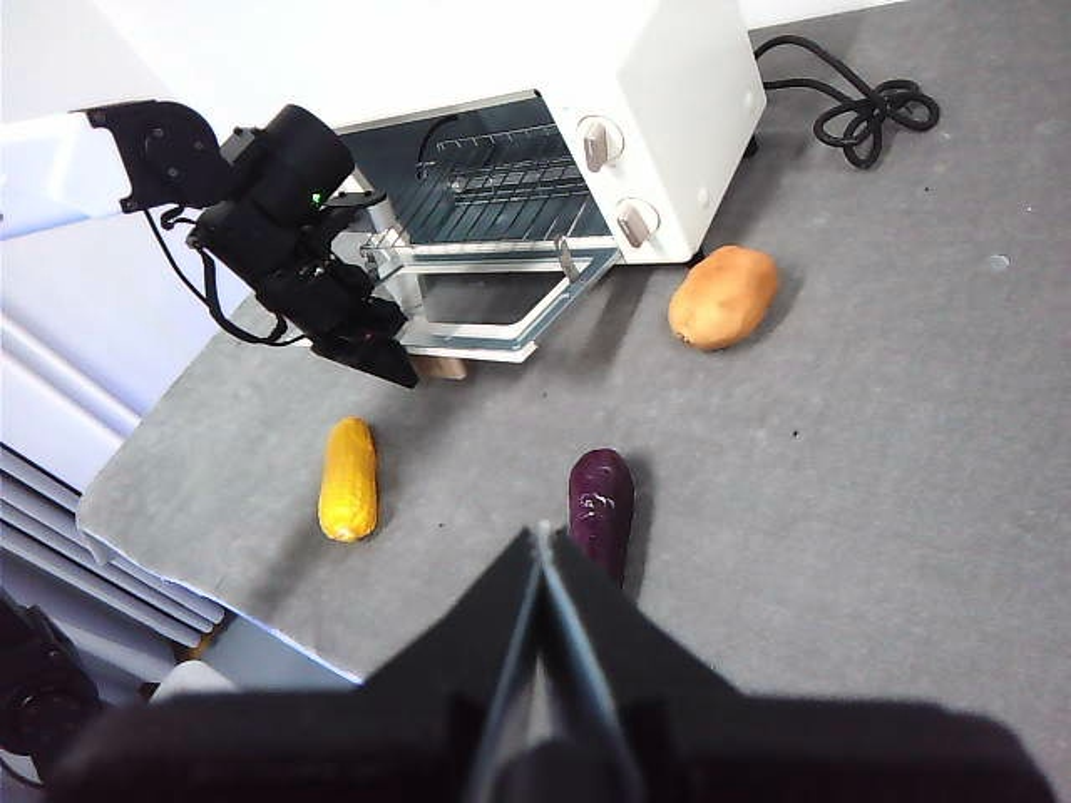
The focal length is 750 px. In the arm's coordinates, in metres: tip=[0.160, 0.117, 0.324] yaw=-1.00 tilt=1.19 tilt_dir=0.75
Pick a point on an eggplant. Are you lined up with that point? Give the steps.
Eggplant: at (599, 477)
Spot straight below the gripper: below the picture
Error right in the picture: about -0.079 m
Error up in the picture: about 0.240 m
Picture right, in the arm's axes = (cos(yaw), sin(yaw)) = (cos(-1.00), sin(-1.00)) = (0.540, -0.841)
Picture up, in the arm's axes = (-sin(yaw), cos(yaw)) = (0.841, 0.540)
Move = error right * picture right + error up * picture up = -0.079 * (0.540, -0.841) + 0.240 * (0.841, 0.540) = (0.159, 0.196) m
Target = tip + move = (0.160, 0.117) + (0.159, 0.196) = (0.319, 0.313) m
Distance to move = sqrt(0.159^2 + 0.196^2) = 0.252 m
Lined up (within 0.02 m)? 0.252 >= 0.02, so no
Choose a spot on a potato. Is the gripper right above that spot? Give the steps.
Potato: at (723, 296)
Spot straight below the gripper: below the picture
Error right in the picture: about 0.029 m
Error up in the picture: about 0.354 m
Picture right, in the arm's axes = (cos(yaw), sin(yaw)) = (cos(-1.00), sin(-1.00)) = (0.540, -0.841)
Picture up, in the arm's axes = (-sin(yaw), cos(yaw)) = (0.841, 0.540)
Move = error right * picture right + error up * picture up = 0.029 * (0.540, -0.841) + 0.354 * (0.841, 0.540) = (0.313, 0.167) m
Target = tip + move = (0.160, 0.117) + (0.313, 0.167) = (0.473, 0.284) m
Distance to move = sqrt(0.313^2 + 0.167^2) = 0.355 m
Lined up (within 0.02 m)? 0.355 >= 0.02, so no
